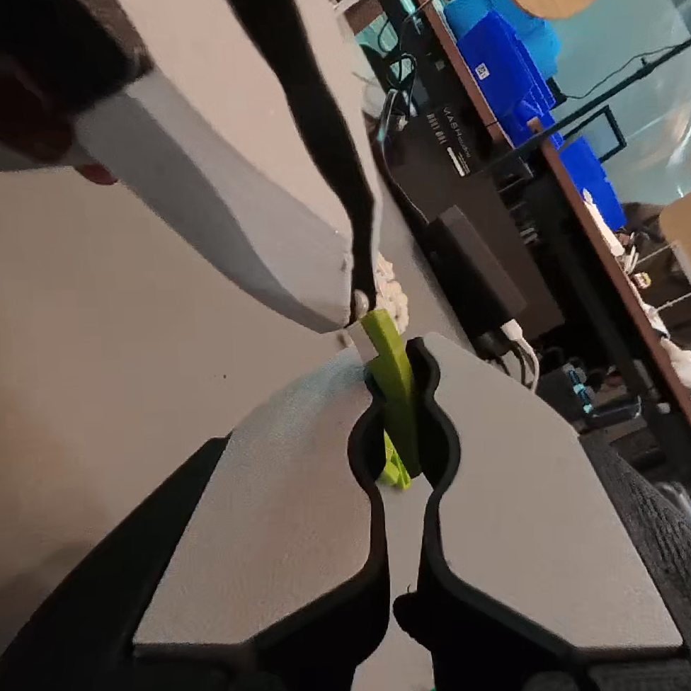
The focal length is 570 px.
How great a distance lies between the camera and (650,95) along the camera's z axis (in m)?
3.341

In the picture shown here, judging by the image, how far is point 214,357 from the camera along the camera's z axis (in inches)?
7.58

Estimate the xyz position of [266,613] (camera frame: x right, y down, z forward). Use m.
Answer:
(-0.009, 0.032, 0.067)

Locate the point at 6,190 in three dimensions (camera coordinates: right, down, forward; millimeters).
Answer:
(-86, -39, 161)

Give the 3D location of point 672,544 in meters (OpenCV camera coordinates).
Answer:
(0.044, 0.027, 0.070)

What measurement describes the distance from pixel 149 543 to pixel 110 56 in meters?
0.058

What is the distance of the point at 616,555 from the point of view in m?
0.070

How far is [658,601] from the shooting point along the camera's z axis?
0.208 ft

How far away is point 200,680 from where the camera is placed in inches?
2.40

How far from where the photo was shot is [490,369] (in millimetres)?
110

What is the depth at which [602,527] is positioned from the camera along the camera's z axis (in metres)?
0.074

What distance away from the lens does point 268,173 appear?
8.2cm

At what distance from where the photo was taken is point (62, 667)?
0.064 metres
